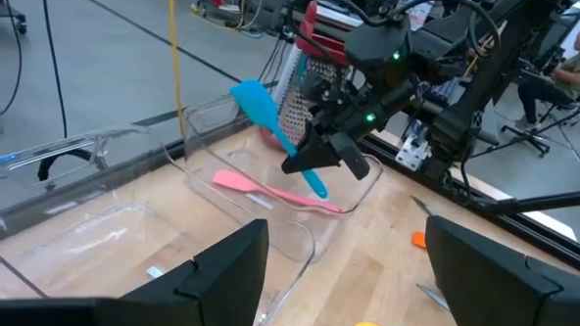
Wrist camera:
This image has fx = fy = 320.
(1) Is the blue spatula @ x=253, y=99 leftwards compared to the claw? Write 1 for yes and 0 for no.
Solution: 1
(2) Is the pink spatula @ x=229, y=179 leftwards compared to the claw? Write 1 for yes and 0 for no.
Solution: 1
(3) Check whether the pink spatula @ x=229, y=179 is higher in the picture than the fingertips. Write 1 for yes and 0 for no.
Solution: 1
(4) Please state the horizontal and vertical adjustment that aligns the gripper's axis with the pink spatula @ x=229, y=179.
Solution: left 14.3 centimetres, down 12.0 centimetres
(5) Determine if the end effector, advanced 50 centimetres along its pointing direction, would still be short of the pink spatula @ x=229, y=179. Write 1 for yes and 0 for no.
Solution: 0
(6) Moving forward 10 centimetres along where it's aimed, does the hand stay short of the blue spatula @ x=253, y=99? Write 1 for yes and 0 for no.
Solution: 1
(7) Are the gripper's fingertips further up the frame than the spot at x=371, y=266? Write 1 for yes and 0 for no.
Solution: 1
